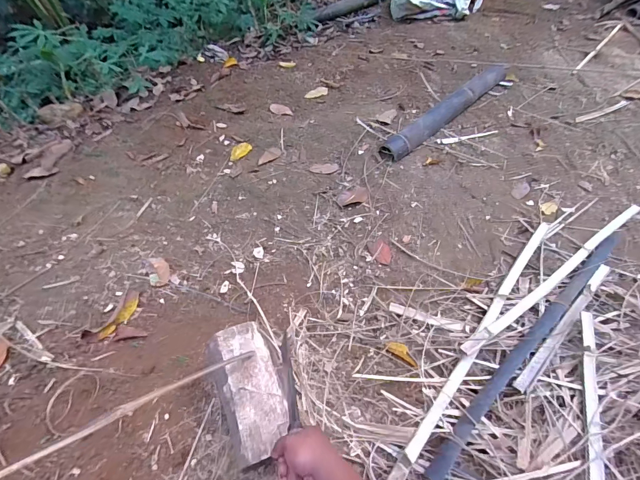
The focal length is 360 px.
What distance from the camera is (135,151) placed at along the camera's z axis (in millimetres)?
1469

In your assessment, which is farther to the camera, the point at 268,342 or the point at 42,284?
the point at 42,284

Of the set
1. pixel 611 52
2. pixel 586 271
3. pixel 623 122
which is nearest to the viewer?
pixel 586 271

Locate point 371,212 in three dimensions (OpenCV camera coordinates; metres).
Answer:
(0.169, -0.087, 1.158)

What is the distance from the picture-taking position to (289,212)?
1190mm

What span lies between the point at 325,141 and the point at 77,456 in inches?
46.53

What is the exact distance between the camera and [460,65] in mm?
1776

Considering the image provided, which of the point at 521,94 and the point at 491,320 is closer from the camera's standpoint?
the point at 491,320

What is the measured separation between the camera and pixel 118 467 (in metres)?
0.743

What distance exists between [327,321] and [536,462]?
0.521 meters

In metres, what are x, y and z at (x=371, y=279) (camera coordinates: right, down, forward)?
(0.145, 0.110, 0.995)

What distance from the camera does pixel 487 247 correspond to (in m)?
1.042

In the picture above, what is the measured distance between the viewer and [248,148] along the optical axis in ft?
4.690

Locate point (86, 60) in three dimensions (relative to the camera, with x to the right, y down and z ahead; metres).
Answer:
(-1.074, -0.831, 1.763)

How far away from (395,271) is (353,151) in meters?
0.571

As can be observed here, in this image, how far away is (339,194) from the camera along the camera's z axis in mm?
1223

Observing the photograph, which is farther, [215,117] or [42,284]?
[215,117]

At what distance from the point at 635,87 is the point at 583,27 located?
75.2 cm

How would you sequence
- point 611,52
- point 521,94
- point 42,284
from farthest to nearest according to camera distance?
point 611,52 > point 521,94 > point 42,284

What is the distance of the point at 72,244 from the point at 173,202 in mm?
312

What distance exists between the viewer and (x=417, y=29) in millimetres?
2102

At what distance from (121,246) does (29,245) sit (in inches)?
11.83

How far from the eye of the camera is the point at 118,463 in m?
0.748
